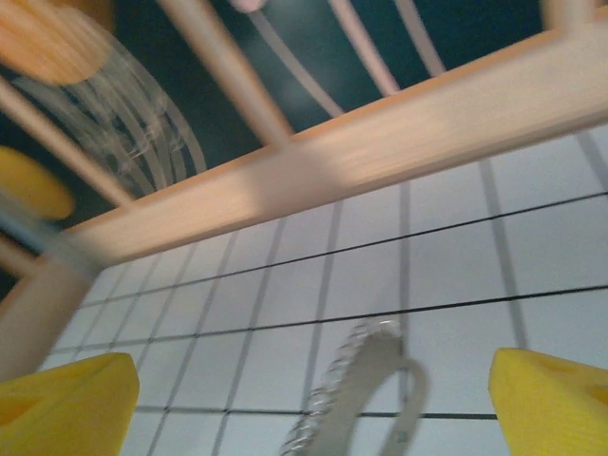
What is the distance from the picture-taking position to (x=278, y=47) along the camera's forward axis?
0.433 m

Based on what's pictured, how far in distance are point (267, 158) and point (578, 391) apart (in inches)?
20.38

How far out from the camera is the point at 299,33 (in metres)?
0.418

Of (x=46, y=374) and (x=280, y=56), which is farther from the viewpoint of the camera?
(x=280, y=56)

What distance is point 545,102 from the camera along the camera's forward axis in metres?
0.421

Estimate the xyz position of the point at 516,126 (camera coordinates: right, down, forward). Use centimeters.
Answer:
(25.6, -12.7, 44.8)

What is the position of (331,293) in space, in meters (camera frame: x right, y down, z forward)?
(0.033, 0.073, 0.449)

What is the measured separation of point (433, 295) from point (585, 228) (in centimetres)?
14.9

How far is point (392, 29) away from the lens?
0.397 m

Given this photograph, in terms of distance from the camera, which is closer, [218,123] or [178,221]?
[218,123]

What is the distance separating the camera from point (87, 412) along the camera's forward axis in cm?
7.5

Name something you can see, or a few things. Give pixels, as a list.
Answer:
- keyring (356,399)

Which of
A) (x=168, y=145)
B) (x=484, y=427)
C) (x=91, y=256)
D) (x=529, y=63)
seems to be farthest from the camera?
(x=91, y=256)

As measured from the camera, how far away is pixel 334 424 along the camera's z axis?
34.2 cm

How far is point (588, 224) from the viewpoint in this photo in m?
0.340

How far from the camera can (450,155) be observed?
19.38 inches

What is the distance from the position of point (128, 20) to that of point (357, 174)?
347mm

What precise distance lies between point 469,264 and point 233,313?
309 millimetres
